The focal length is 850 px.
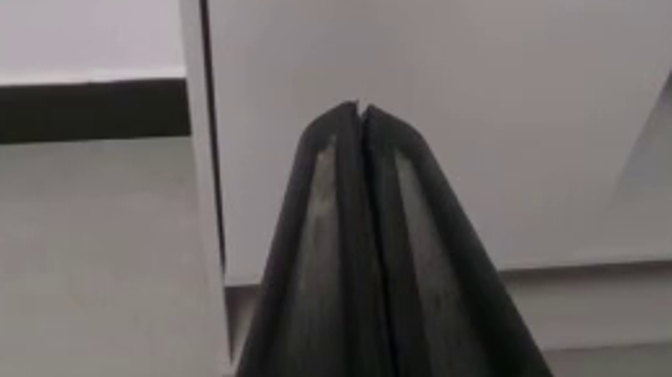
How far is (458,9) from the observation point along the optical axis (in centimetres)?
33.9

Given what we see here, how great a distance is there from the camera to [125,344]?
0.57m

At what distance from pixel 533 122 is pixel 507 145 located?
0.02 m

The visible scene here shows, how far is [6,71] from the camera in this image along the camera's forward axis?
618 millimetres

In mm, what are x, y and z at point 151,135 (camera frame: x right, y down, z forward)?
(-151, -43, 674)

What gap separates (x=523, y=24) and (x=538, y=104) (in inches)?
2.01

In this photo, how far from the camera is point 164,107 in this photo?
65.6 centimetres

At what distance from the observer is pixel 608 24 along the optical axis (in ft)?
1.17

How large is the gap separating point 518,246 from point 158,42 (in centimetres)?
30.9

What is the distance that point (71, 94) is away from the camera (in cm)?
63.6

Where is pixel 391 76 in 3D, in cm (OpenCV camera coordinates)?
(2.3, -4.9, 36.2)

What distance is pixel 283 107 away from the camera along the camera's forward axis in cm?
36.6

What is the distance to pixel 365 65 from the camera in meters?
0.35

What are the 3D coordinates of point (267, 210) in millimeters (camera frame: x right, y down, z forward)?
(-35, 11, 419)

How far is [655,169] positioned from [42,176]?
44.6 centimetres

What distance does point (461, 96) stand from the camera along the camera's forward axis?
1.242 ft
